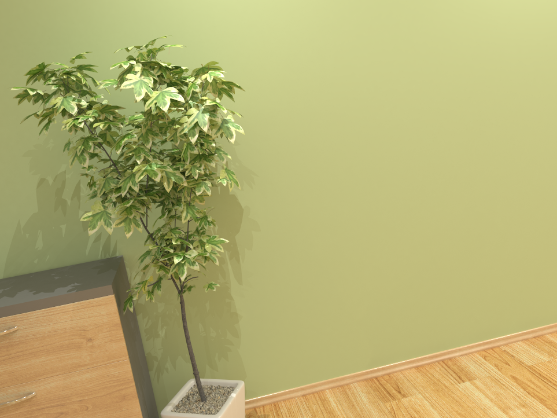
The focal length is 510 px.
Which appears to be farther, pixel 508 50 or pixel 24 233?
pixel 508 50

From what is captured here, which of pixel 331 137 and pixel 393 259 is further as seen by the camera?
pixel 393 259

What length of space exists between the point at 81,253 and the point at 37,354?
56 cm

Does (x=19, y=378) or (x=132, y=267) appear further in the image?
(x=132, y=267)

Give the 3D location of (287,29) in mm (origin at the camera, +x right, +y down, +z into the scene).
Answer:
(42, -870, 2485)

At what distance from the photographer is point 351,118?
2622 millimetres

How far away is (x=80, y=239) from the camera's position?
8.08 feet

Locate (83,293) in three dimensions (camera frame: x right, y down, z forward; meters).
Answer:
(-0.77, 0.34, 2.03)

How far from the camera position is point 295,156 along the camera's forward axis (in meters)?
2.60

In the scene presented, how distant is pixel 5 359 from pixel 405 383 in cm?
196

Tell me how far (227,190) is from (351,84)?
32.3 inches

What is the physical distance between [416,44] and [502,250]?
1.25 metres

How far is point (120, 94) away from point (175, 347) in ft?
4.23

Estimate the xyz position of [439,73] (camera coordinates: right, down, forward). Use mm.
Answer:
(836, -705, 2672)

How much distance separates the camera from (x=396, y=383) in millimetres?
2797

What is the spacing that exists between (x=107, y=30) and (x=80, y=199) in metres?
0.79

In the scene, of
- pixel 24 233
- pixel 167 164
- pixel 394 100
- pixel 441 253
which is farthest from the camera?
pixel 441 253

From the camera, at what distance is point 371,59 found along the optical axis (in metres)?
2.59

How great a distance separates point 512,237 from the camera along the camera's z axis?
2924 millimetres

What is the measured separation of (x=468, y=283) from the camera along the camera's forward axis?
2919mm

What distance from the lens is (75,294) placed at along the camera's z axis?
203cm

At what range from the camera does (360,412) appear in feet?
8.52

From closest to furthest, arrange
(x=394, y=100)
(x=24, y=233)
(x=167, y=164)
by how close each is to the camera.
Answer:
(x=167, y=164)
(x=24, y=233)
(x=394, y=100)
